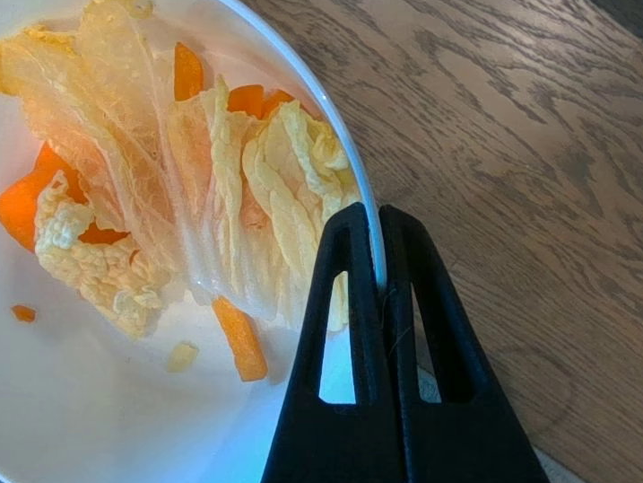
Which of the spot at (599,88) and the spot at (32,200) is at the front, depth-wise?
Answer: spot at (32,200)
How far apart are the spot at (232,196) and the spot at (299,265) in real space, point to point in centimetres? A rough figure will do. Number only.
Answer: 2
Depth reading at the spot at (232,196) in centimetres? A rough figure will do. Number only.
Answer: 13
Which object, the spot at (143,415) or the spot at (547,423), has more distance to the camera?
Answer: spot at (547,423)
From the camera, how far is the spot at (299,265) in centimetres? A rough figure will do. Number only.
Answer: 14
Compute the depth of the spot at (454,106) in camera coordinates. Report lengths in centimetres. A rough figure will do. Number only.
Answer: 61
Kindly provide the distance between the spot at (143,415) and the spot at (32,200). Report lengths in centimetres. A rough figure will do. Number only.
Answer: 6
